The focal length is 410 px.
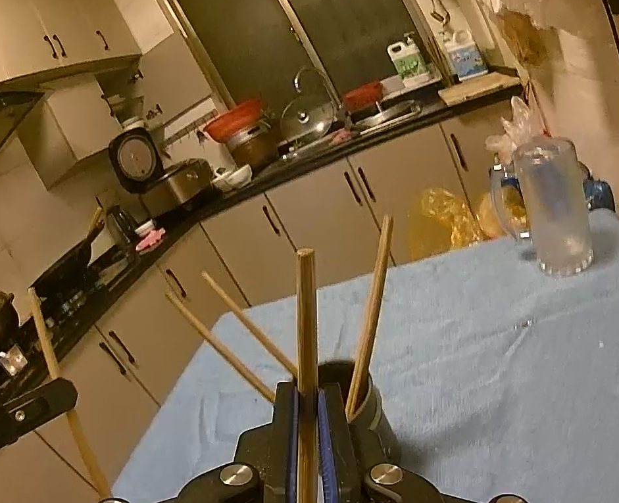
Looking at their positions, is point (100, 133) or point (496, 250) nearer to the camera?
point (496, 250)

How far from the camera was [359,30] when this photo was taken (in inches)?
71.14

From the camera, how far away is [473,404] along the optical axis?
0.334m

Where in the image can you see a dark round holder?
[371, 414]

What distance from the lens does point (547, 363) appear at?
32.8cm

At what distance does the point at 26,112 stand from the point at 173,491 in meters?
1.500

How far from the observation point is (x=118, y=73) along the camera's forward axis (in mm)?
1953

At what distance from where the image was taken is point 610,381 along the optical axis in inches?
10.59

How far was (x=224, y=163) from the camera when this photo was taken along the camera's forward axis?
2.164 metres

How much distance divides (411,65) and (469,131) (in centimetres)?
64.9

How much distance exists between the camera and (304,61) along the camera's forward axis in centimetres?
192.9

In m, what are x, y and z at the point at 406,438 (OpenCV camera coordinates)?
(0.090, 0.170, 0.335)

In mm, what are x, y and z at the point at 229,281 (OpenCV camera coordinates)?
(-367, 136, 1825)

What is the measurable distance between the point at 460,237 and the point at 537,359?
428 millimetres

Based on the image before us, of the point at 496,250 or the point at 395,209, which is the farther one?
the point at 395,209

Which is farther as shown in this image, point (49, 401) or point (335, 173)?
point (335, 173)

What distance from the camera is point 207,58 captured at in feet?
6.583

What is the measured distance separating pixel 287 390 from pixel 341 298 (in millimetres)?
510
